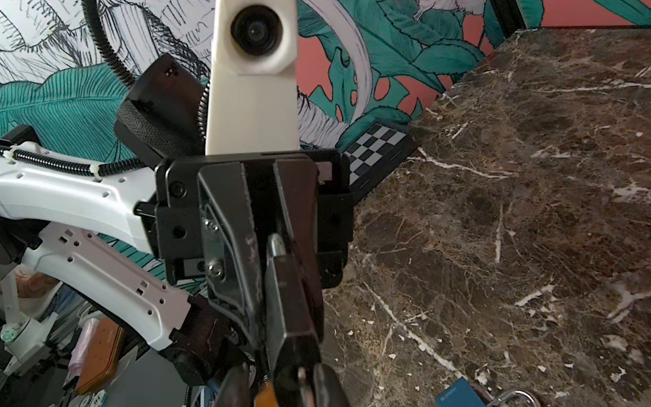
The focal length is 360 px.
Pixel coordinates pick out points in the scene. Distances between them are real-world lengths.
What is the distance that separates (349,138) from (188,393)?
54.3cm

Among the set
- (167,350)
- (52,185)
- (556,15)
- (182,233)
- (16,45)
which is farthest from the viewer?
(556,15)

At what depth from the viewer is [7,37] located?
1.697 ft

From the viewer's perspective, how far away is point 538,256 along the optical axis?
1.412 feet

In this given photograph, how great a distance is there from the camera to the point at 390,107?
79.6 centimetres

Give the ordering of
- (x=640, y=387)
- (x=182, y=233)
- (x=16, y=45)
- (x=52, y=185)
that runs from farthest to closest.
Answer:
(x=16, y=45) > (x=640, y=387) > (x=52, y=185) > (x=182, y=233)

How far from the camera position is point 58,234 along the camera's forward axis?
0.377 metres

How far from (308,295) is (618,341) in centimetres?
34.8

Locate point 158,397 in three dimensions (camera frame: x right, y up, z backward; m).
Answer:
(-0.296, -0.318, -0.623)

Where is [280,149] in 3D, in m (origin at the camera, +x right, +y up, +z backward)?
(-0.025, 0.027, -0.188)

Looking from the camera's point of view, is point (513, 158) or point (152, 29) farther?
point (152, 29)

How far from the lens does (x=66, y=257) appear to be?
1.238ft

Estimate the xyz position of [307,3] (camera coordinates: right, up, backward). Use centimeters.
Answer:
(-3.6, 35.2, -65.7)

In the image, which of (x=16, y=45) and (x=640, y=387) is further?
(x=16, y=45)

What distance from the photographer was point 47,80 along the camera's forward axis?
1.846 feet

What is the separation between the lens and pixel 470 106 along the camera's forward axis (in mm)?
682

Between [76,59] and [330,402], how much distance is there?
711 mm

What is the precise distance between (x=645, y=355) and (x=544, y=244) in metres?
0.128

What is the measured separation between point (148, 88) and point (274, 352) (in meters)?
0.190

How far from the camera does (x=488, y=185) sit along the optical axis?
1.758 ft

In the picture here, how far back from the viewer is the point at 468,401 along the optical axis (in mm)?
360

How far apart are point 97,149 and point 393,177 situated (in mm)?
560

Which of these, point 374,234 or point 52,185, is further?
point 374,234
